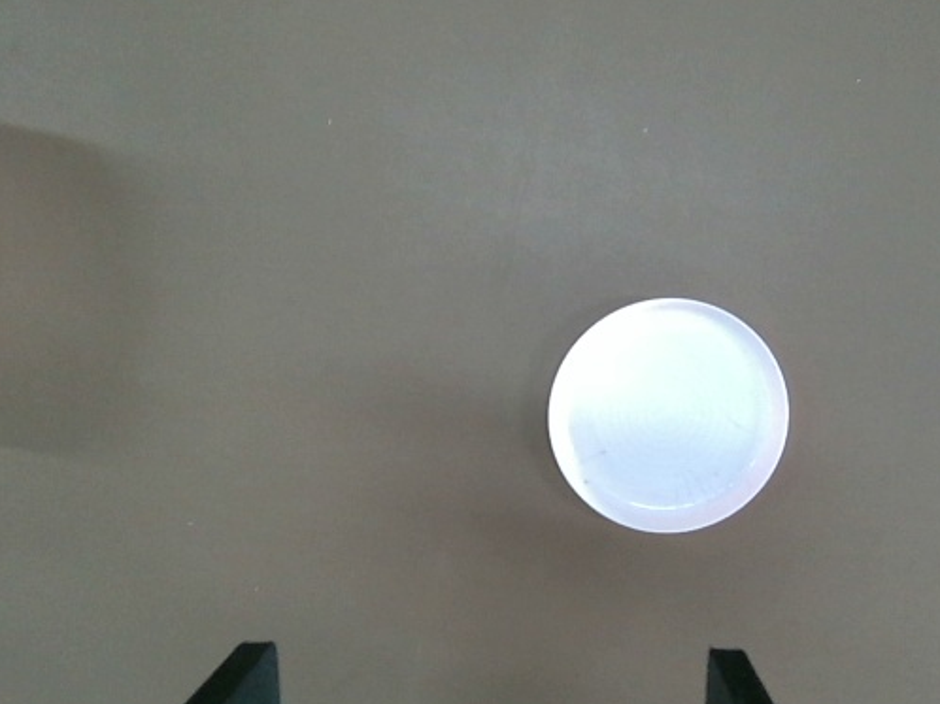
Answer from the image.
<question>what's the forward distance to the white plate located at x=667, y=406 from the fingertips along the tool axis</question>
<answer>41 cm</answer>
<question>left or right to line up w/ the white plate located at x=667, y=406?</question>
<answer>Right</answer>
